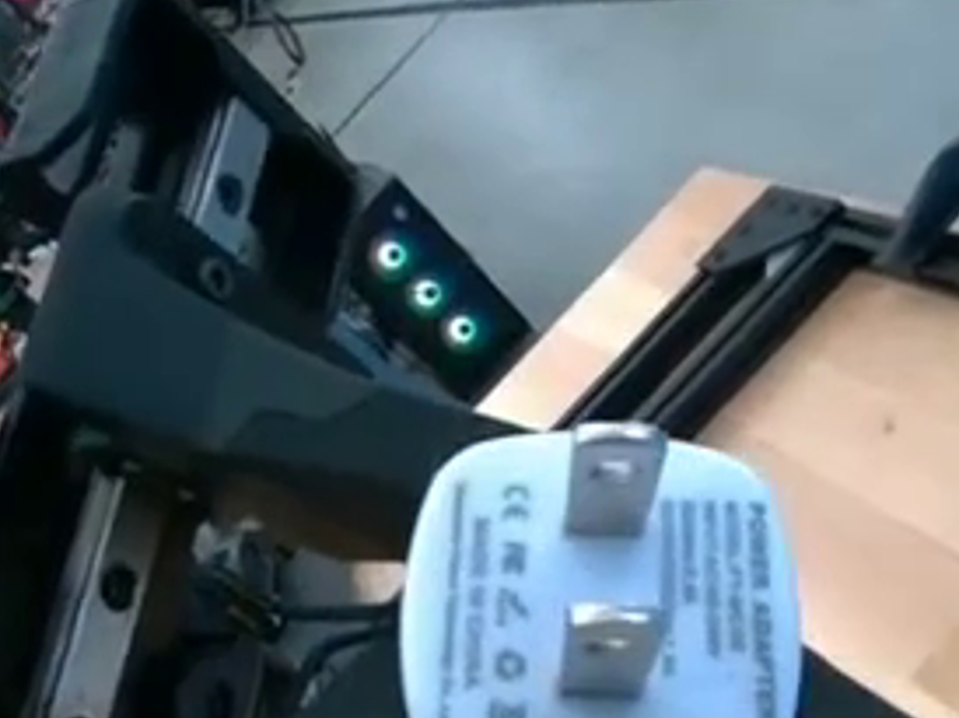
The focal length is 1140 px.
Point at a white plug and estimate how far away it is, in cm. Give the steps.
Position in the image: (603, 600)
Edges: (400, 637), (799, 637)
Apparent size = 799 − 400 = 399 px
Physical size ≈ 3.1 cm
Distance from the camera = focal length × physical size / apparent size = 1140 × 3.1 / 399 = 8.9 cm
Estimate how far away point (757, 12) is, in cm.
284.5
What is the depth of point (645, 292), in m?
0.69
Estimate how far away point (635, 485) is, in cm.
8.8
